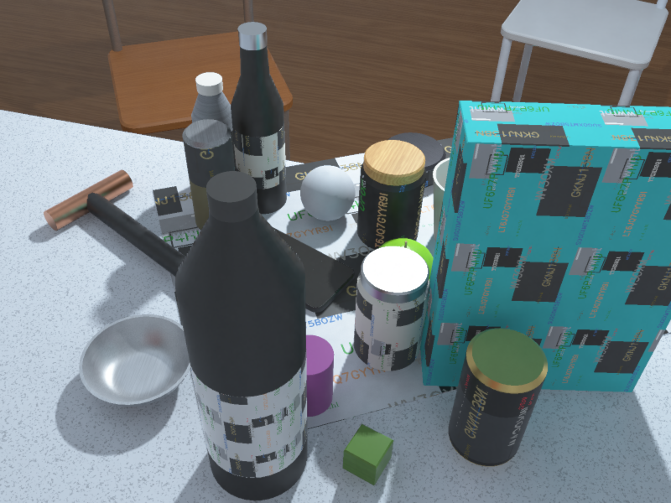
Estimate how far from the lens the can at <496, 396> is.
Approx. 0.565 m
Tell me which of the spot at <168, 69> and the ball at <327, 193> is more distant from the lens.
The spot at <168, 69>
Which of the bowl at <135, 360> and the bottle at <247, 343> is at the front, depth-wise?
The bottle
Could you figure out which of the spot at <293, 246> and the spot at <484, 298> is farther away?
The spot at <293, 246>
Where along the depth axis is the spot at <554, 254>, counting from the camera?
Approx. 0.573 m
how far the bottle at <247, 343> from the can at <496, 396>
Approx. 0.219 m
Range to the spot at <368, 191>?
Approx. 0.783 m
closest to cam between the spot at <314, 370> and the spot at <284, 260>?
The spot at <284, 260>
